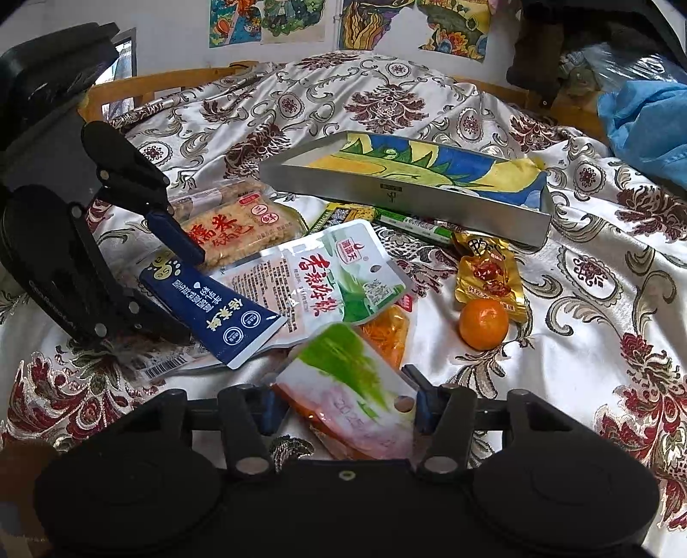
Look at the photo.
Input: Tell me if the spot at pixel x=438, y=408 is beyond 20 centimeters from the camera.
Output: nope
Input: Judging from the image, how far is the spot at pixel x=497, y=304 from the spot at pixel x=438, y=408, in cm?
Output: ~12.4 centimeters
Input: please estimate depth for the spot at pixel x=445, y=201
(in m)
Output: ~0.300 meters
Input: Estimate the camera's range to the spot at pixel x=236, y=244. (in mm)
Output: ~257 millimeters
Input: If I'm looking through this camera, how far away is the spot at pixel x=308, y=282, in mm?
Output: ~210 millimeters
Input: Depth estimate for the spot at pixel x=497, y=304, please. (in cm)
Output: ~19.4 centimeters
